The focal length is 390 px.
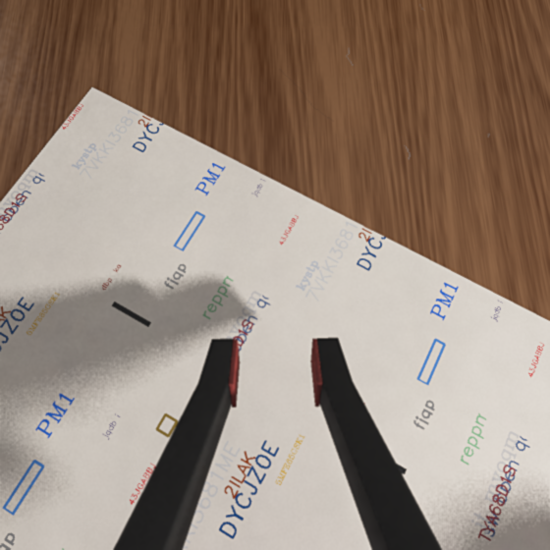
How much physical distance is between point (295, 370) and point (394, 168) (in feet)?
0.335

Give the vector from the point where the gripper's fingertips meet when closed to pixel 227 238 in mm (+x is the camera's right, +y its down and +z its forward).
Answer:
(-21, -42, 35)

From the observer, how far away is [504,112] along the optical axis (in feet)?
0.614

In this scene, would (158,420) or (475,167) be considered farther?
(475,167)

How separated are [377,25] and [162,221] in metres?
0.149

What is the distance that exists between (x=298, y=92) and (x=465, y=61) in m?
0.086

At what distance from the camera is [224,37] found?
0.638ft

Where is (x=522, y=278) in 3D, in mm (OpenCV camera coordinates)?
(106, 1, 167)

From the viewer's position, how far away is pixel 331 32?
19.7 cm

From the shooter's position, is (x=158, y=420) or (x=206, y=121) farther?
(x=206, y=121)

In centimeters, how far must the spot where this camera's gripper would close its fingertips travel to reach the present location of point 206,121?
11.5

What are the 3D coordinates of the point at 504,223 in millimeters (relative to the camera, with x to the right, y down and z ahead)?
(102, -23, 173)

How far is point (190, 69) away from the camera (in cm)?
18.9

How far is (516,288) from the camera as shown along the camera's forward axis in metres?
0.166

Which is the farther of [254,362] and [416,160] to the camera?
[416,160]

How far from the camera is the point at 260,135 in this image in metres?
0.181

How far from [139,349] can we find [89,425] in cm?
3.3

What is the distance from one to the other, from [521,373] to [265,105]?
16.2 centimetres

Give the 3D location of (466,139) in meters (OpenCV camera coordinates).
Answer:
(0.090, -0.064, 0.183)

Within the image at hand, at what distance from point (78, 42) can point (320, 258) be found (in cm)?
16.1

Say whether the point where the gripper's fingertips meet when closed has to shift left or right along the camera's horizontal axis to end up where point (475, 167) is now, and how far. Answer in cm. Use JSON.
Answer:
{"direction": "right", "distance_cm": 9.3}

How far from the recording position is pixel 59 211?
0.557ft

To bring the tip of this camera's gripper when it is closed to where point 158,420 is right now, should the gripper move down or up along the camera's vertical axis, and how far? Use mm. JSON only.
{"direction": "down", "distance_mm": 30}

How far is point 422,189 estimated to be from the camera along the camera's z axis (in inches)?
6.94

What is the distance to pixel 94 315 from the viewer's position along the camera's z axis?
0.521 ft
